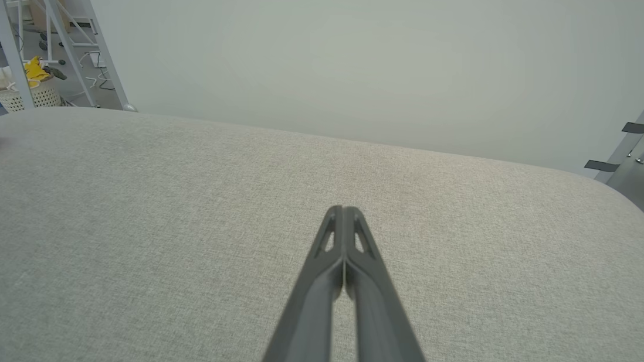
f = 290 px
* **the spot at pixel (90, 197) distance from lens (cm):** 31.0
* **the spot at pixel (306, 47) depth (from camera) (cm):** 58.6
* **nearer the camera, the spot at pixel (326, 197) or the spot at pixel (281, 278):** spot at pixel (281, 278)
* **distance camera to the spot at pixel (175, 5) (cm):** 60.5
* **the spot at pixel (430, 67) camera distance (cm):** 54.9
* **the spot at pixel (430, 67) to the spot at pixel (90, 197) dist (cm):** 56.8
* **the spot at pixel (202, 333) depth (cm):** 20.4
